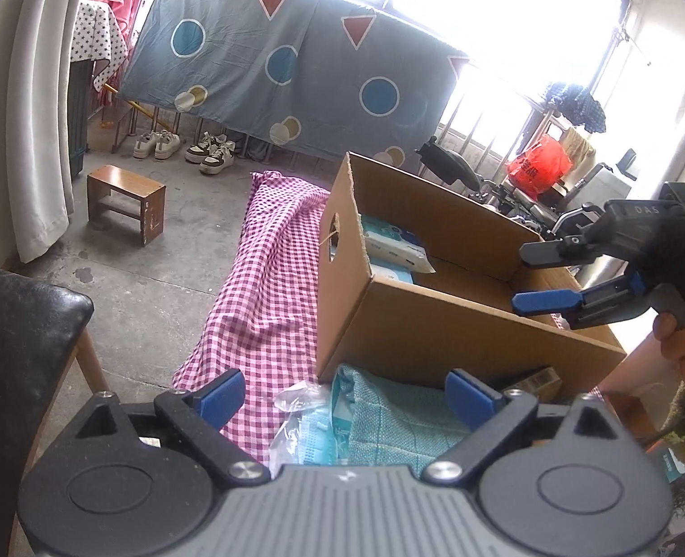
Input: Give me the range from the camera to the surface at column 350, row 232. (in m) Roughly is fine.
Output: 0.30 metres
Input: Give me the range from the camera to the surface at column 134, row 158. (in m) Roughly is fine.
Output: 1.42 metres
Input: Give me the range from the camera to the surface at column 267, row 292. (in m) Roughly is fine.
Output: 0.35 metres
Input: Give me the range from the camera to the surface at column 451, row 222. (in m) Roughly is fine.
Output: 0.51 metres
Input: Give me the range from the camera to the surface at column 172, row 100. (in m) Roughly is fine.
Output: 1.50 metres
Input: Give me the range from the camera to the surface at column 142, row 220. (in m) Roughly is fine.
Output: 0.95 metres
